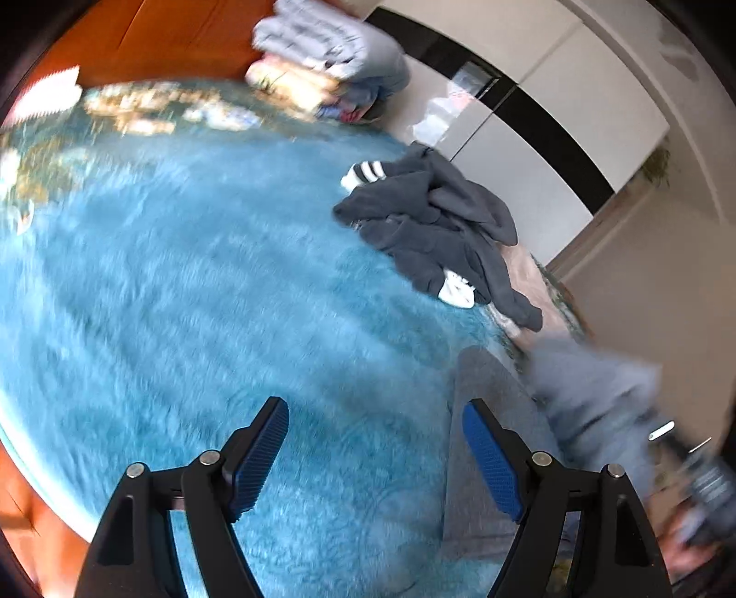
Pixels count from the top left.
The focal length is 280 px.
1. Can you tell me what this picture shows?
A two-fingered gripper is held over a bed with a fuzzy blue cover, with dark clothing and folded fabrics on it and a white cabinet with a black stripe behind.
2. Distance of the blue plush blanket near (x=183, y=299) from the lens in millimeters? Don't use digits.
one hundred fifty-three millimetres
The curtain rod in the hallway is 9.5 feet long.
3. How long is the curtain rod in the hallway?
9.5 feet
4. Which of point (x=534, y=161) or point (x=401, y=313) is the shorter distance from the camera?
point (x=401, y=313)
5. Calculate the distance from point (x=473, y=495) to the blue plush blanket near (x=183, y=299). Use millimeters. Don't use digits.
two hundred forty millimetres
6. Between point (x=370, y=295) and point (x=376, y=550), what's closest to the camera?
point (x=376, y=550)
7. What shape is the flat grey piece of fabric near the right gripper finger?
It is roughly a long rectangle with a rounded far end.
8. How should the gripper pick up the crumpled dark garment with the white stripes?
Pinch a raised fold of the fabric and lift slowly so it doesn't drag the things beside it.
